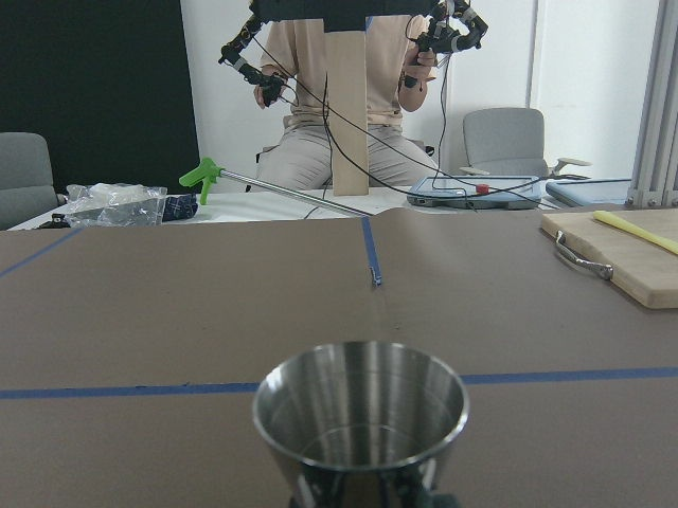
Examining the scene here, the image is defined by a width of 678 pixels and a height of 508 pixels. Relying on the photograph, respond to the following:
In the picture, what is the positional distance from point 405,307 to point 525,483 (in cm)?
19.7

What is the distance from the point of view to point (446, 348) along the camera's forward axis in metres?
0.351

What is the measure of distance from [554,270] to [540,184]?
0.803 meters

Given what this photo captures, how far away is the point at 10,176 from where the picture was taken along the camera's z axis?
7.025ft

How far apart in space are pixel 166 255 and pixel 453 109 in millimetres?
2206

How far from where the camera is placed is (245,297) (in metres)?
0.449

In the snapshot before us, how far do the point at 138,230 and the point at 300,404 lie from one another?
615 mm

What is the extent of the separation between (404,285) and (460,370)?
146mm

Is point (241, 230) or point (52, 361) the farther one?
point (241, 230)

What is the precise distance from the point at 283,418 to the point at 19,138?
252.6cm

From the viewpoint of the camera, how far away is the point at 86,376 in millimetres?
337

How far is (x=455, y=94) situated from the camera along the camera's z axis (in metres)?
2.470

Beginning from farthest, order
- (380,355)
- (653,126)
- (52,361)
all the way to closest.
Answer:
(653,126)
(52,361)
(380,355)

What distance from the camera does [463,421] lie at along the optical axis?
0.109 metres

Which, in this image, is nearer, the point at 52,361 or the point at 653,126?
the point at 52,361

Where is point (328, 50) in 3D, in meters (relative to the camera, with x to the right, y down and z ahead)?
(-0.025, -0.493, 1.174)

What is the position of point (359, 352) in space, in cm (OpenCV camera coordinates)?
(0.5, 2.6, 13.2)

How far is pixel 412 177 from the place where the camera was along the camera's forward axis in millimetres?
1523

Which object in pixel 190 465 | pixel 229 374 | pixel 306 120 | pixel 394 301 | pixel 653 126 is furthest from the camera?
pixel 306 120

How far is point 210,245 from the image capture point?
1.969 feet

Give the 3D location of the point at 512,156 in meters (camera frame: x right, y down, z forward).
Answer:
(0.849, -0.496, 2.423)

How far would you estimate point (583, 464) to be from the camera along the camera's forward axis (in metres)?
0.242

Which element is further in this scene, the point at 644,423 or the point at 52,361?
the point at 52,361
